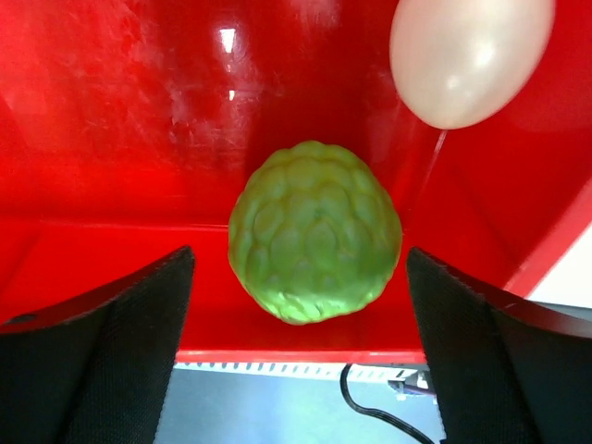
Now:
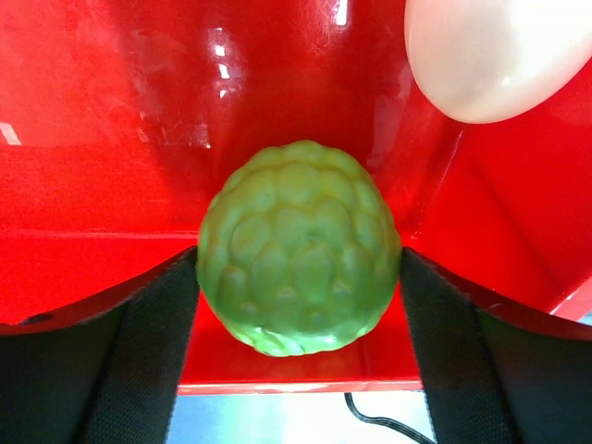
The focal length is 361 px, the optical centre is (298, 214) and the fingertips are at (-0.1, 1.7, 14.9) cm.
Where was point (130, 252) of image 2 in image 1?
[158, 243]
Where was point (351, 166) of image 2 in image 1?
[349, 158]
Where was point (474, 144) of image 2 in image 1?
[451, 151]
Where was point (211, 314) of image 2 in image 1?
[240, 291]
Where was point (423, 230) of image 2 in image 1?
[412, 227]
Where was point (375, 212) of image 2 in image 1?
[370, 192]
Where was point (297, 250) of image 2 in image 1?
[306, 226]
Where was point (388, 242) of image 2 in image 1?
[385, 218]
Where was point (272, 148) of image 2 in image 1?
[282, 150]
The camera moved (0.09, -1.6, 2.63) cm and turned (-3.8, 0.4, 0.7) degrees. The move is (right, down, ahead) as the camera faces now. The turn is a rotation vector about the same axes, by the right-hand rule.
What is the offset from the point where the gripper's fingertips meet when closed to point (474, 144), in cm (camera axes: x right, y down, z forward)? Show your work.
Same point in image 1: (451, 151)
Lens distortion: small
Corrected for the turn = (451, 151) rotated by (3.8, -0.4, -0.7) degrees = (449, 124)
Shift in x = 449 - 474 = -25 px
Pixels from centre = 449 - 298 = 151 px
Depth = (focal length · move right - pixels from centre · move ahead) / shift = (361 · 0.09 - 151 · 2.63) / (-25) = (32.49 - 397.13) / (-25) = -364.64 / (-25) = 14.6 cm
Right of the camera = (x - centre x) · depth / focal length = (474 - 298) · 14.6 / 361 = 7.1 cm
Down from the camera = (y - centre y) · depth / focal length = (144 - 214) · 14.6 / 361 = -2.8 cm
Offset = (right, down, depth) - fingertips = (7.1, -2.8, 14.6) - (-0.1, 1.7, 14.9) = (7.2, -4.5, -0.3) cm
Between the fingers? no
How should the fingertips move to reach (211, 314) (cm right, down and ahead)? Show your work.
Same point in image 1: (240, 291)
Lens distortion: small
Corrected for the turn = (240, 291) rotated by (3.8, -0.4, -0.7) degrees = (239, 267)
Shift in y = 267 - 314 = -47 px
Pixels from centre = 267 - 214 = 53 px
Depth = (focal length · move down - pixels from centre · move ahead) / shift = (361 · (-1.6) - 53 · 2.63) / (-47) = (-577.6 - 139.39) / (-47) = -716.99 / (-47) = 15.3 cm
Right of the camera = (x - centre x) · depth / focal length = (211 - 298) · 15.3 / 361 = -3.7 cm
Down from the camera = (y - centre y) · depth / focal length = (314 - 214) · 15.3 / 361 = 4.2 cm
Offset = (right, down, depth) - fingertips = (-3.7, 4.2, 15.3) - (-0.1, 1.7, 14.9) = (-3.6, 2.5, 0.4) cm
Between the fingers? no
